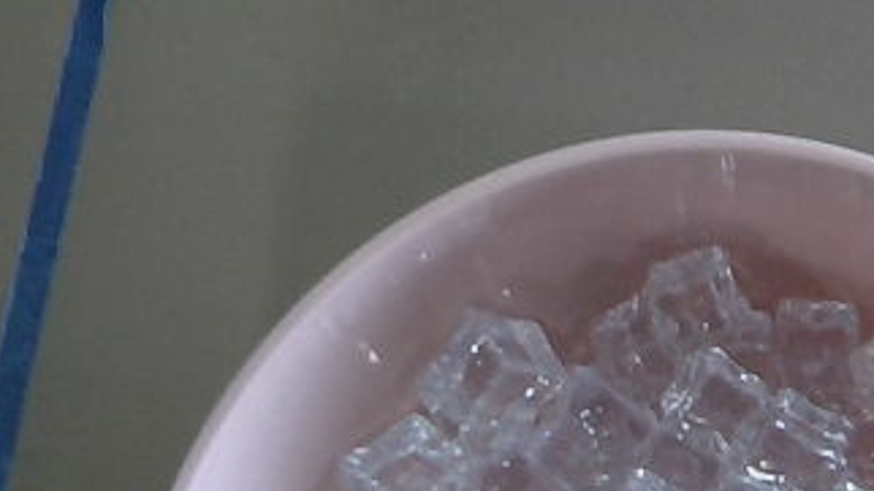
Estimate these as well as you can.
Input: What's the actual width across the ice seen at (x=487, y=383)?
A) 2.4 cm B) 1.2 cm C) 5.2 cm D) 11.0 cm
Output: A) 2.4 cm
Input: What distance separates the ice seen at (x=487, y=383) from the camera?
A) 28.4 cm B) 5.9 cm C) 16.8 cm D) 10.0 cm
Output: A) 28.4 cm
